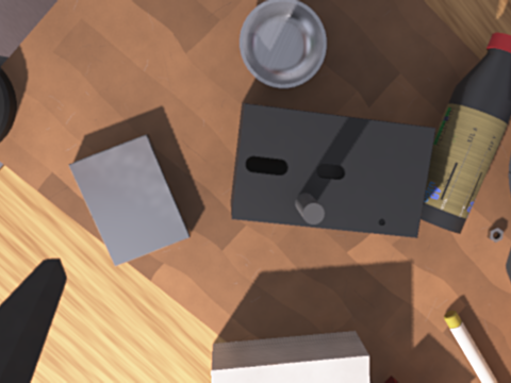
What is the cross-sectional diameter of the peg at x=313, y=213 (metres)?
0.016
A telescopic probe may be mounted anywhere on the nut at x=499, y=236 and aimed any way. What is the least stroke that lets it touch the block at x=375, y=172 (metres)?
0.100
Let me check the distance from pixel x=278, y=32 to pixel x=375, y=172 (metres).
0.155
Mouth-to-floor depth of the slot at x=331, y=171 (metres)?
0.012
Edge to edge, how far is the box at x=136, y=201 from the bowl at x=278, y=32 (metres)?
0.104
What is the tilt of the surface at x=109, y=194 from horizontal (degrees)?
0
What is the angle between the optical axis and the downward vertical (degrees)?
10
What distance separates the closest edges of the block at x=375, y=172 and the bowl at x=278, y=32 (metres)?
0.017
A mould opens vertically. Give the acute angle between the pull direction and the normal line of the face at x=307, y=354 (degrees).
90
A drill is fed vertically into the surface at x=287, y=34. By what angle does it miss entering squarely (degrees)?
0
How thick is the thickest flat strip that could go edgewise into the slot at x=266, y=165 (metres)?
0.013
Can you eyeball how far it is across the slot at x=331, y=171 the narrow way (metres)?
0.012
